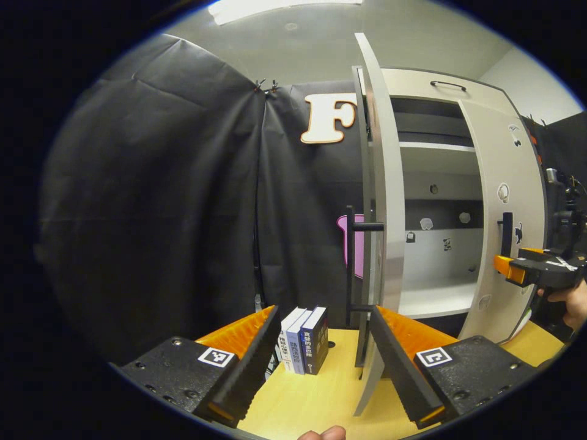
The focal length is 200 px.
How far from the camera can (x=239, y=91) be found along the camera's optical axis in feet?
2.03

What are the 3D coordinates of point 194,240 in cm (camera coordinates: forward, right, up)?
(51.8, -29.0, -6.5)

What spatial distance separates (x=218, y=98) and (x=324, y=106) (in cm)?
44.5

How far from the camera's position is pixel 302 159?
754 mm

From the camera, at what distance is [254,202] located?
2.416ft

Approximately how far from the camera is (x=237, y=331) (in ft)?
0.33

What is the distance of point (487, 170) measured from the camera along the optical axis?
0.814ft

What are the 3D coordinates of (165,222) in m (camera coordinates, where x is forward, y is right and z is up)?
(0.433, -0.337, -0.005)

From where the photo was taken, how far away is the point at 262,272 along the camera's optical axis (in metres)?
0.76

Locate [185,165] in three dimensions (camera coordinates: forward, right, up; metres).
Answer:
(0.474, -0.310, 0.170)

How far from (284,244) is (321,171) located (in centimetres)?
35.7

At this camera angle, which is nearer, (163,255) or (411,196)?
(163,255)

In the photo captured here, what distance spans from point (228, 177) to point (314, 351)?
2.212 ft

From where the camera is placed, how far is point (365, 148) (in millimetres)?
358

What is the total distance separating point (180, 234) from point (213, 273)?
0.20m

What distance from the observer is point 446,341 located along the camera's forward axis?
0.200 ft

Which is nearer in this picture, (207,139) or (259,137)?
(207,139)

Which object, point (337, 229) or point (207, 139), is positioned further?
point (337, 229)

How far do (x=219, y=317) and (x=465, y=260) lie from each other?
36.18 inches

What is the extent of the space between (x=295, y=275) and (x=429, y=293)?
514mm

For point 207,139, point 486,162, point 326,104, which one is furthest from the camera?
point 326,104

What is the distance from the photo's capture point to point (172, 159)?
1.412 feet

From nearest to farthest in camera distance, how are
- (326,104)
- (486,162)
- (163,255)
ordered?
(486,162) < (163,255) < (326,104)
